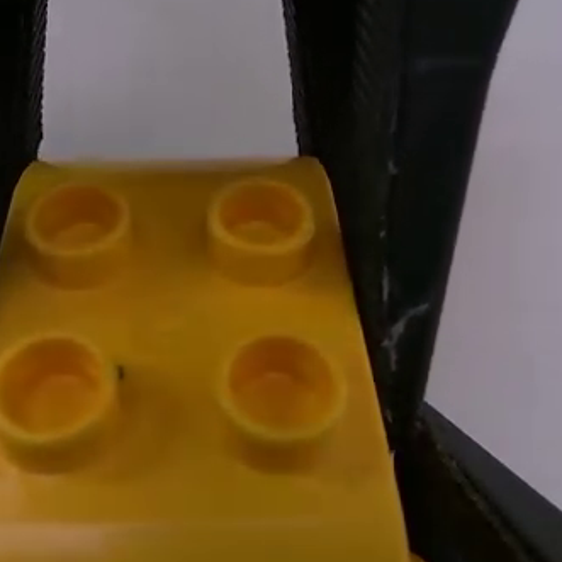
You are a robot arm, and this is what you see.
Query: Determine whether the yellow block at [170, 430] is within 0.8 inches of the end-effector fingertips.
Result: nope
